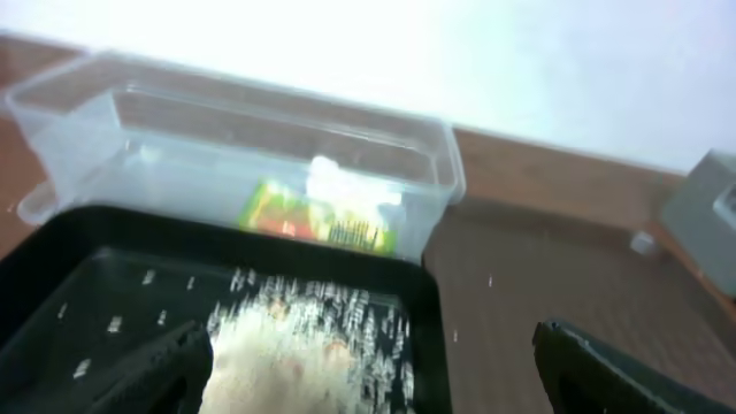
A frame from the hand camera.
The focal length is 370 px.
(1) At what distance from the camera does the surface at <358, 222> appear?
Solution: 10.8 in.
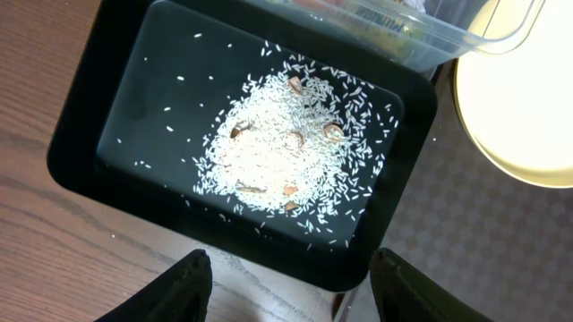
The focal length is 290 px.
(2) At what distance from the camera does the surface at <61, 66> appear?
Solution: 10.3 in.
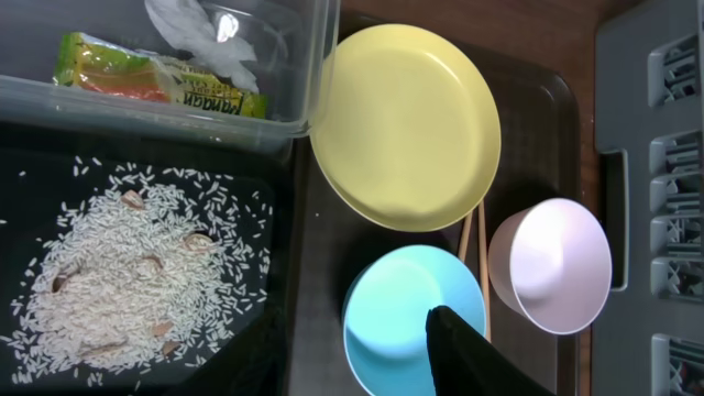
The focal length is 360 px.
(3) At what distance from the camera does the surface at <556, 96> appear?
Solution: 15.4 in.
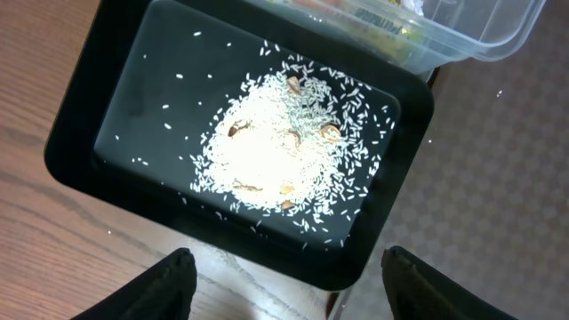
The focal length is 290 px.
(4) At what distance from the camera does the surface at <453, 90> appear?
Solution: 10.3 in.
